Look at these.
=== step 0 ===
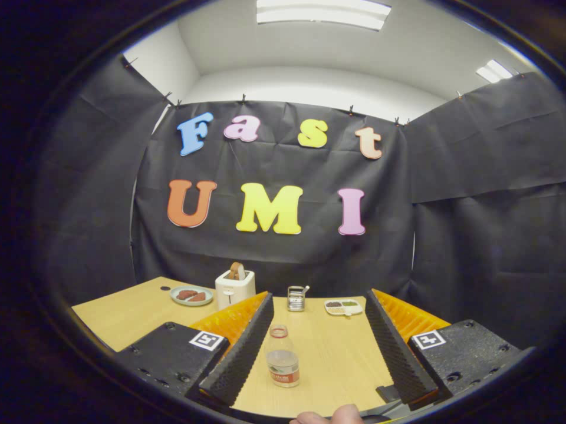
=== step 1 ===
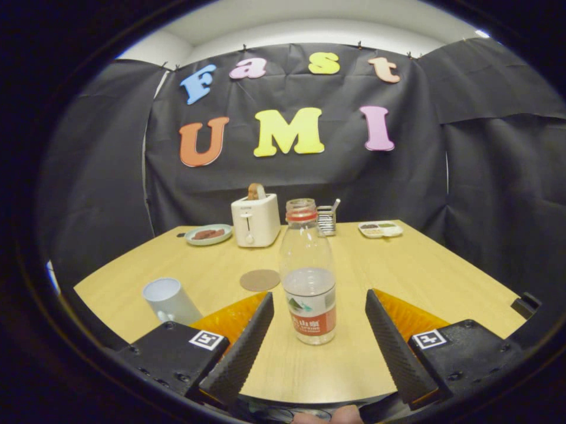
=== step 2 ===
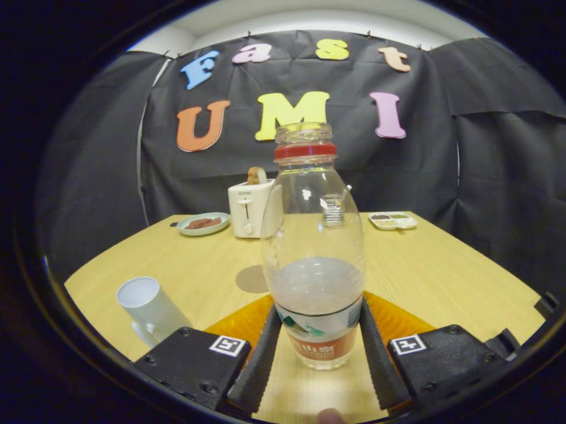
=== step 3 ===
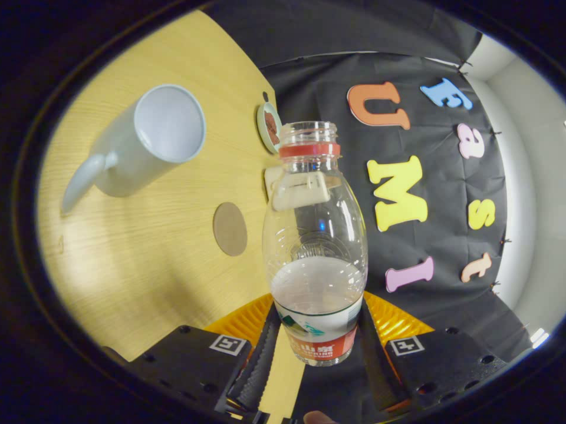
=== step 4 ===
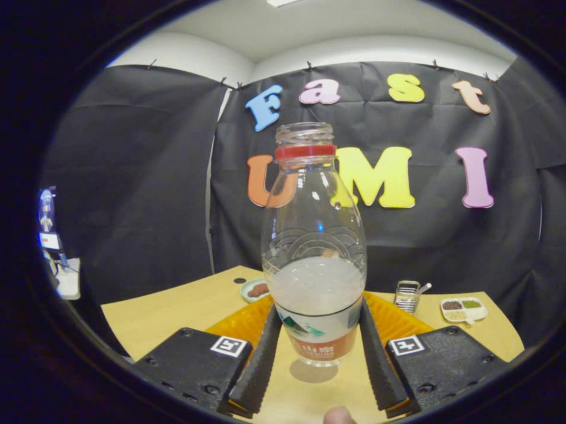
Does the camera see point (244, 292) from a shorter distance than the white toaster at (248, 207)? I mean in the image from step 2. yes
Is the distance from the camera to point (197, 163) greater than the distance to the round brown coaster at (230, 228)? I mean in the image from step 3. no
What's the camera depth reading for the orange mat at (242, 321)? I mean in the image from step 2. Depth: 101 mm.
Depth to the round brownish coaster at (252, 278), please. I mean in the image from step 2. Somewhere near 324 mm.
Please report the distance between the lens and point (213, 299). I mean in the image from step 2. The camera is 270 mm from point (213, 299).
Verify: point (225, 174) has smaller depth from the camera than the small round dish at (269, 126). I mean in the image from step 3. yes
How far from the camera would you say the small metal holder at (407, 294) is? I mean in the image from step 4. That's 391 mm.
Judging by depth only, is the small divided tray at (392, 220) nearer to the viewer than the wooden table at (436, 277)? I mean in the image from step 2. no
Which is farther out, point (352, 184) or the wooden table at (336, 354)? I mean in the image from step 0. I'd go with point (352, 184).
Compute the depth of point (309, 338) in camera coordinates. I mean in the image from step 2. Roughly 101 mm.
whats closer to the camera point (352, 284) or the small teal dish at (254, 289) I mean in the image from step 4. That's point (352, 284).
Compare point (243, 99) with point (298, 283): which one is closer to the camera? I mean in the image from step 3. I'd say point (298, 283).
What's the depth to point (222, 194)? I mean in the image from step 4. It's about 1080 mm away.
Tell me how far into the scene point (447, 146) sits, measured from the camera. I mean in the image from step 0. Depth: 740 mm.
